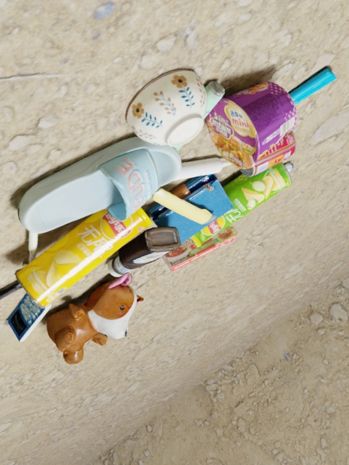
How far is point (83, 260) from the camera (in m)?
1.022
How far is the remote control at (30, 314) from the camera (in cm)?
122.4
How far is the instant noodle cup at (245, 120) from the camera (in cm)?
100.9
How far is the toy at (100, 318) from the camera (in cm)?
135.9
